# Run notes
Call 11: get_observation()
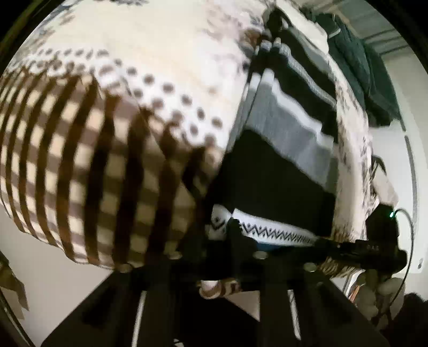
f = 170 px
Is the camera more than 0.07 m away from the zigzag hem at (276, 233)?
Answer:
yes
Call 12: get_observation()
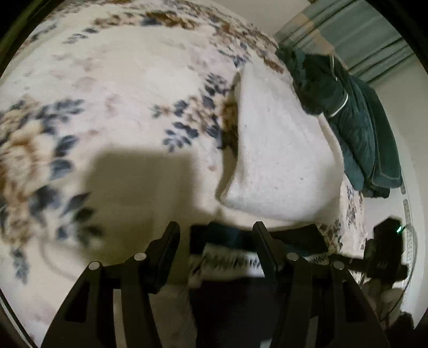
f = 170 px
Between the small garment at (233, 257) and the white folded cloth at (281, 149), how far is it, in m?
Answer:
0.13
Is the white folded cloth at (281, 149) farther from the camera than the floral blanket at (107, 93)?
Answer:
yes
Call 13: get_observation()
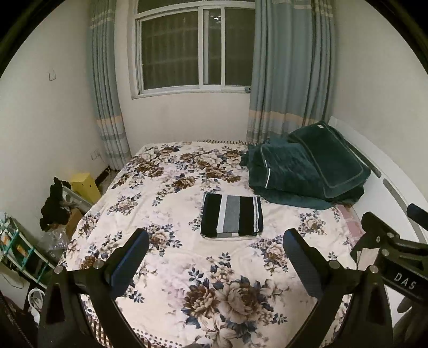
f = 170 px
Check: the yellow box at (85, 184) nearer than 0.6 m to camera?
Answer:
no
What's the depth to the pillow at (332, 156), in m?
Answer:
0.82
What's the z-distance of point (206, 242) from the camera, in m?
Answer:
0.67
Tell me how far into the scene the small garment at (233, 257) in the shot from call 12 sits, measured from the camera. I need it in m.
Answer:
0.13
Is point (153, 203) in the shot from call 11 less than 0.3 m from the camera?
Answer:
yes
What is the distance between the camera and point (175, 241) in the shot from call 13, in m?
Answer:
0.67
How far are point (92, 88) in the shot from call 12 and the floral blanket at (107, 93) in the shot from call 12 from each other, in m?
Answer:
0.02
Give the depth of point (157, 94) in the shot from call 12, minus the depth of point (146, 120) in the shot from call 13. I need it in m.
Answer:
-1.40
